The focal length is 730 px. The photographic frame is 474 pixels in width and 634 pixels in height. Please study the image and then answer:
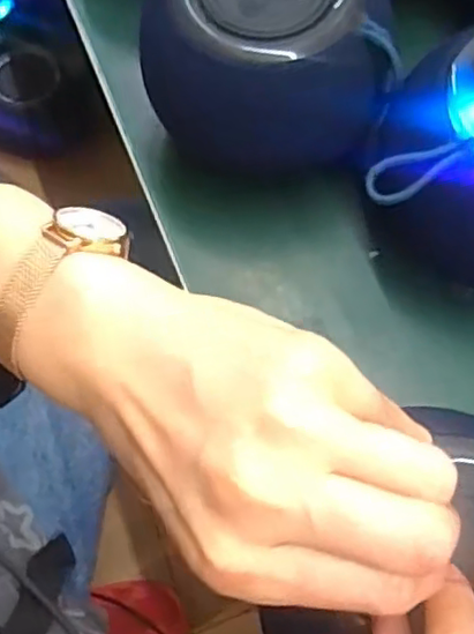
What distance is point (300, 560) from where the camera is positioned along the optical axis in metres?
0.20

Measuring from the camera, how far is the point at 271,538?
199mm

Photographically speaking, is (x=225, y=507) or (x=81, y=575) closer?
(x=225, y=507)

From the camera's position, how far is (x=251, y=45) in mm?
338

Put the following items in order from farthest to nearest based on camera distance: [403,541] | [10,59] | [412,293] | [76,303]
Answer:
[10,59]
[412,293]
[76,303]
[403,541]

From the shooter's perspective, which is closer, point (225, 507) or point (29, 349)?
point (225, 507)

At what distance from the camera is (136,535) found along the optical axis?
105.3 cm

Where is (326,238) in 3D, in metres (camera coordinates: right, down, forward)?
(0.051, -0.044, 0.412)

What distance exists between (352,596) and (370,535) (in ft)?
0.06

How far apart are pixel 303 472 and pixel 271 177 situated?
0.24 m

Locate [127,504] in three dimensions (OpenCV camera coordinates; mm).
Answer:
(-161, 276, 1079)

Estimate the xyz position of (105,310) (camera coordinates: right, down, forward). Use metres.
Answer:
(-0.043, -0.002, 0.242)

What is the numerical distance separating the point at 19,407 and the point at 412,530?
0.44 metres

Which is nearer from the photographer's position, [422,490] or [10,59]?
[422,490]

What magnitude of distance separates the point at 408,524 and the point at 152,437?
0.08 meters

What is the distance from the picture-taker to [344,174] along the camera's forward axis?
1.290 ft

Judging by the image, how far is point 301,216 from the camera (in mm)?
412

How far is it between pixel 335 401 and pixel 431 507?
3.9cm

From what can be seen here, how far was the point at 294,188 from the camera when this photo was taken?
405 mm

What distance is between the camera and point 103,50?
1.604ft

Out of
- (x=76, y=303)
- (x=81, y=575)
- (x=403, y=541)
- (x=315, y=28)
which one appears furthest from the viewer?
(x=81, y=575)

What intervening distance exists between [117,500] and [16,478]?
53.3 cm

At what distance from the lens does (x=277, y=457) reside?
198 mm
